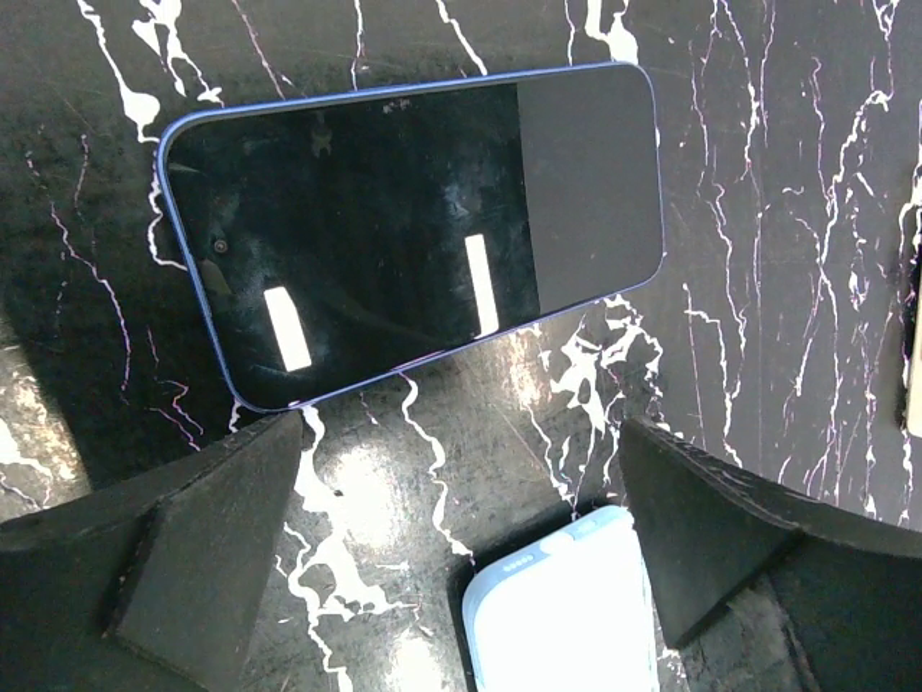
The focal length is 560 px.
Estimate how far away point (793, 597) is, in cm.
7.1
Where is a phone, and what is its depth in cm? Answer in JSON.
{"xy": [418, 231], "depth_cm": 15.1}
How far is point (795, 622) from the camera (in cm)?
7.0
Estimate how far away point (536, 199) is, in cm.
16.7
